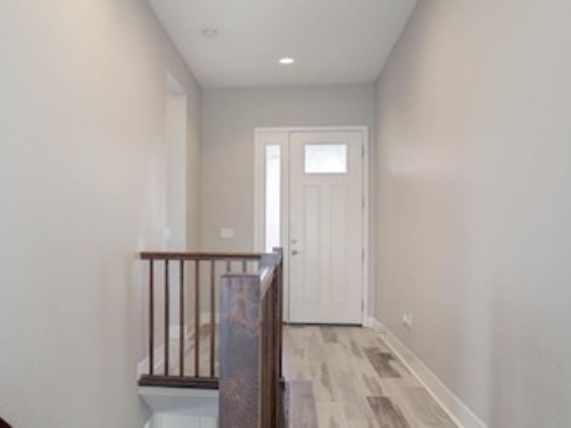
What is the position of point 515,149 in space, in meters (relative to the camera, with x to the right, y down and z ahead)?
(0.97, -0.27, 2.49)

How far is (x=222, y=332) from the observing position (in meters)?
1.07

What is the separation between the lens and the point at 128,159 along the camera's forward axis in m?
3.62

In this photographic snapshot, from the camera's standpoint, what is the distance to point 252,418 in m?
1.08

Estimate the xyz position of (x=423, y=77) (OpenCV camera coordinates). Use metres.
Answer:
(0.97, -0.98, 4.14)

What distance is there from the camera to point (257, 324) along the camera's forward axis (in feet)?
3.58

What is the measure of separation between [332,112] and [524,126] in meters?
4.18

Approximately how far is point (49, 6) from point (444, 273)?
2.73 meters

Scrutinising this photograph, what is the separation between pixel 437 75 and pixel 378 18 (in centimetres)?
108

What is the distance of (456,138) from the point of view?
11.0ft

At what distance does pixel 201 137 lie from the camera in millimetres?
6430

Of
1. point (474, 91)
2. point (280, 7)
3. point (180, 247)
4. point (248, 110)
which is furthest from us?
point (248, 110)

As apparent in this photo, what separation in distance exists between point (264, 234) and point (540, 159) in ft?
14.3

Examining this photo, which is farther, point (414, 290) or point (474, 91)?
point (414, 290)

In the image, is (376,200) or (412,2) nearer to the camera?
(412,2)

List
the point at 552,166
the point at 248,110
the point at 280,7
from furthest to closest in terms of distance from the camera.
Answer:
the point at 248,110 → the point at 280,7 → the point at 552,166

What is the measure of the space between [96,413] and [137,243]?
123 cm

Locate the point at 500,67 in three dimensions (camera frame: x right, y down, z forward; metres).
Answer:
(0.96, -0.67, 2.66)

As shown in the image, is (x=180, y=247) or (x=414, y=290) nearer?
(x=414, y=290)

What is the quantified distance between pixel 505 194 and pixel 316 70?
12.1 feet

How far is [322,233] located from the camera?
253 inches

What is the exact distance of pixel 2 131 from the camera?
2.00 m

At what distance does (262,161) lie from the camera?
254 inches
